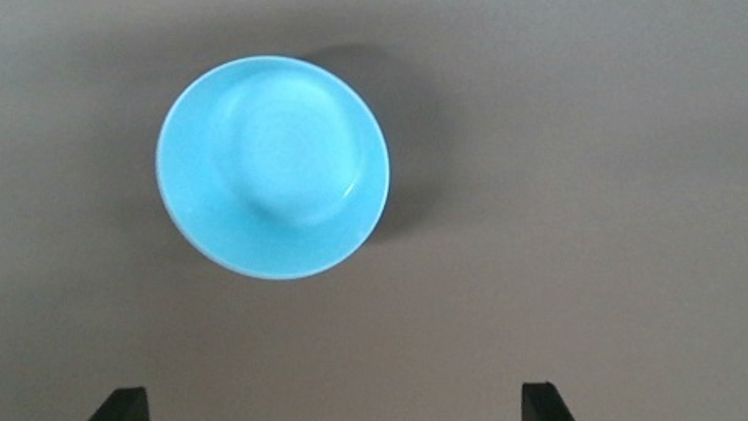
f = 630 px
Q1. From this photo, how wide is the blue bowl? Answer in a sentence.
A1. Width-wise, the blue bowl comes in at 12.5 centimeters.

